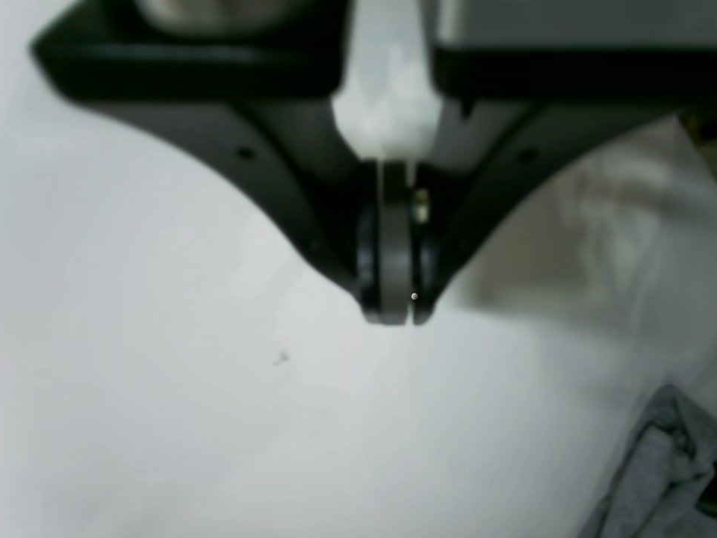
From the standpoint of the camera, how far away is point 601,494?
29.8 cm

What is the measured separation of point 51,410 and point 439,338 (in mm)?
172

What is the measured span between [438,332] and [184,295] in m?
0.129

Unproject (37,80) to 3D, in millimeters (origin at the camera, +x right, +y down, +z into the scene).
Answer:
(-108, -64, 144)

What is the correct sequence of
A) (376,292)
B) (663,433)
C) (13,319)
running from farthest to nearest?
(663,433)
(13,319)
(376,292)

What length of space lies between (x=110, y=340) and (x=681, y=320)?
15.23 inches

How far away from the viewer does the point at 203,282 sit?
17.1cm

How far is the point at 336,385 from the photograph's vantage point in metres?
0.200

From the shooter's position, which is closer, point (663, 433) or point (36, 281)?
point (36, 281)

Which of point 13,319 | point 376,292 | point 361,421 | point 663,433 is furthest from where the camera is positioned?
point 663,433

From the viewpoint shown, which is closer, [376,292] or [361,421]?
[376,292]

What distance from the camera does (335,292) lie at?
194 millimetres

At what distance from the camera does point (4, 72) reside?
14.0 centimetres

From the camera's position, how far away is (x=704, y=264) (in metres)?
0.319

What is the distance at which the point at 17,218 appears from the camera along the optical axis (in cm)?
14.5

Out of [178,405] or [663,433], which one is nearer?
[178,405]

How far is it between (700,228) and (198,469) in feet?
1.265

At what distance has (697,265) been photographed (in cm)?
31.5

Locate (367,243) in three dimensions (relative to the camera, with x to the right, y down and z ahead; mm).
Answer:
(2, -6, 93)

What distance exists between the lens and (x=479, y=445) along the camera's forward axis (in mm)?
244

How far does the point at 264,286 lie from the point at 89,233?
0.065 meters

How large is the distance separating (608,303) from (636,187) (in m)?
0.084

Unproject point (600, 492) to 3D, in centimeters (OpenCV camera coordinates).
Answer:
(18.3, 16.9, 29.7)
